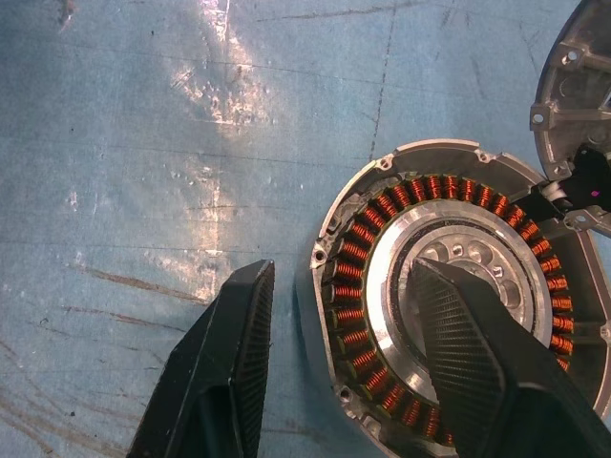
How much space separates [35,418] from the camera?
0.335 ft

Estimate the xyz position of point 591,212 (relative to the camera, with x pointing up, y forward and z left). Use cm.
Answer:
(0.5, 11.0, -8.6)

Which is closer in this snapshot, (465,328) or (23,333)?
(465,328)

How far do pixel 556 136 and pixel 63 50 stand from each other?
0.16 metres

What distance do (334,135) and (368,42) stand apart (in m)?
0.05

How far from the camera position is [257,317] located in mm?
79

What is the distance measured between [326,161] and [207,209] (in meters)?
0.05

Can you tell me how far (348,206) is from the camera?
11.6 cm

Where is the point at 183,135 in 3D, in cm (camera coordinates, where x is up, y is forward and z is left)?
(3.3, 13.2, 4.2)

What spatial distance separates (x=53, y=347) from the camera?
107 millimetres

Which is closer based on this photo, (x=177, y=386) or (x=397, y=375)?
(x=177, y=386)

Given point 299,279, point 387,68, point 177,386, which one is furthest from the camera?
point 387,68

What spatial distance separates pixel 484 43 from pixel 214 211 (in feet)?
0.52

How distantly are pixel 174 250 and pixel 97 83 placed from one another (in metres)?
0.07

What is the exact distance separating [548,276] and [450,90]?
0.10 meters

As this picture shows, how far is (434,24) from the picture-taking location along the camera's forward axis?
0.18 m

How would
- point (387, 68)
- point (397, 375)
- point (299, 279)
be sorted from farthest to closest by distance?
point (387, 68) → point (299, 279) → point (397, 375)

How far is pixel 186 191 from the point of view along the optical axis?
5.02 inches

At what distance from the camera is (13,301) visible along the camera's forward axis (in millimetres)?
107

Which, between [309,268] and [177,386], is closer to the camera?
[177,386]

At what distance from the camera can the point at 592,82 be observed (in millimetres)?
101

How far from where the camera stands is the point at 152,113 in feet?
0.43

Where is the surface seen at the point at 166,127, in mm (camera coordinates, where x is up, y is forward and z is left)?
(35, 131, 48)
